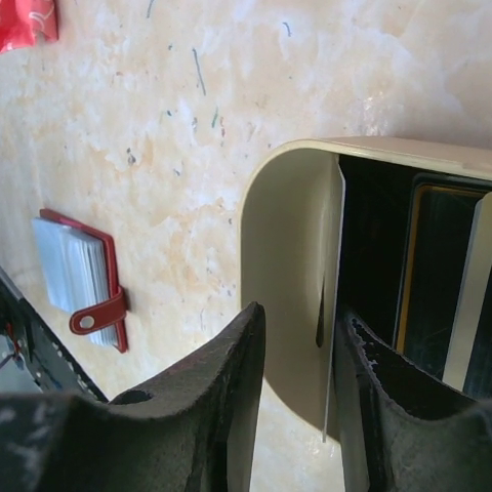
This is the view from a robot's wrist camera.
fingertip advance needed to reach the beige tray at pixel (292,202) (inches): 1.5
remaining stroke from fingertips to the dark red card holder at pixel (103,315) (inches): 3.9
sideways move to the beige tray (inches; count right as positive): -0.1
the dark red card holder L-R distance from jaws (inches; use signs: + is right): -6.0
